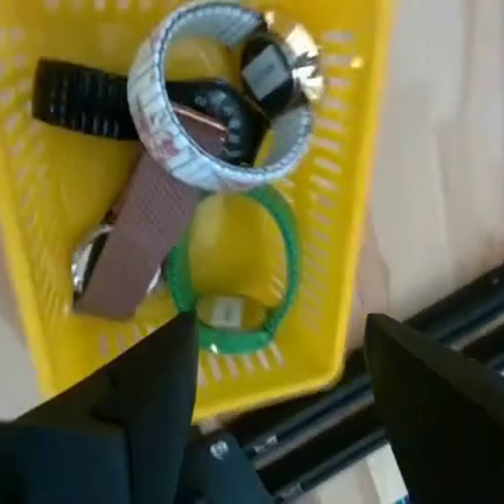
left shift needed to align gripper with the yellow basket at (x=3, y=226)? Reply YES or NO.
YES
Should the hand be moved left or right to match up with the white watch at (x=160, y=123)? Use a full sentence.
To reach the white watch at (x=160, y=123), the hand has to go left.
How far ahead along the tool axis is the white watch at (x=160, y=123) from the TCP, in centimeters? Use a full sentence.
The white watch at (x=160, y=123) lies ahead of the gripper tips, along the gripper axis, by 3.6 cm.
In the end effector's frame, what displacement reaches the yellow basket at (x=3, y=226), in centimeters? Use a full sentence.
Move the gripper 7.3 cm left, 2.1 cm up and 1.8 cm forward.
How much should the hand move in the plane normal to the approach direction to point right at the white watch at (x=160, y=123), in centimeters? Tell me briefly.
Move the gripper 3.3 cm left and 4.5 cm up.
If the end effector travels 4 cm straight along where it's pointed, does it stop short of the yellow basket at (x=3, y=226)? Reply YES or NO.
NO
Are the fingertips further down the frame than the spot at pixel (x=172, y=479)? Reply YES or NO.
NO.
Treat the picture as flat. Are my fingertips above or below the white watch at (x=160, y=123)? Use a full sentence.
The fingertips appear below the white watch at (x=160, y=123) in the picture.
